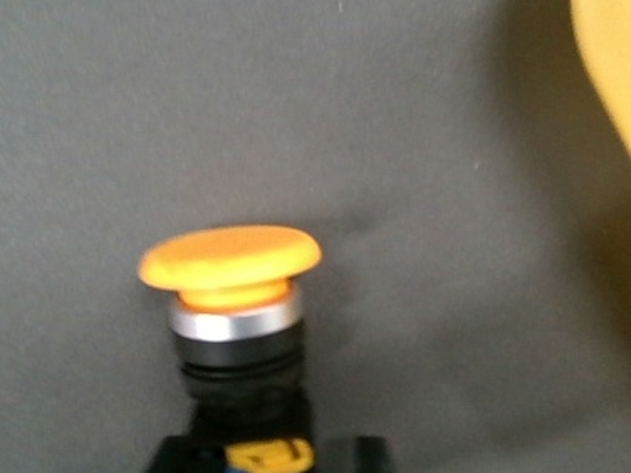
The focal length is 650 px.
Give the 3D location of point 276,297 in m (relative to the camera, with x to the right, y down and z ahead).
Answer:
(-0.008, 0.013, 0.138)

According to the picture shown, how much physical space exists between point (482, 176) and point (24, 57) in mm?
112

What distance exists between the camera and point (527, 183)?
160mm

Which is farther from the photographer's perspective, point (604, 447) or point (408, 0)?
point (604, 447)

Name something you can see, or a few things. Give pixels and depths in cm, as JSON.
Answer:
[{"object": "yellow-capped button", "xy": [232, 267], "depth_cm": 13.2}]

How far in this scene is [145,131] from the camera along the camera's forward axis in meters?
0.154

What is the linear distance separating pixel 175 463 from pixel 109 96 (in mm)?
86

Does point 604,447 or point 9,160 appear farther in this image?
point 604,447

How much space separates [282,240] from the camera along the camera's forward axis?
143 mm

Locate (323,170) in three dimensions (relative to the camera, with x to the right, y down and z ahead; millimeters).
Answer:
(2, -16, 158)

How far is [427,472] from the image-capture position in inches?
6.87

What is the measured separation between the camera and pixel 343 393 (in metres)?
0.169

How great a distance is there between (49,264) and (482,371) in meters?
0.113

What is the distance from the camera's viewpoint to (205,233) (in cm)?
15.4

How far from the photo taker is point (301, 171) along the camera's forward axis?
15.8 centimetres

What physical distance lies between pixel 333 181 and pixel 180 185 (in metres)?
0.037

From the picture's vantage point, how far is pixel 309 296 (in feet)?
0.538
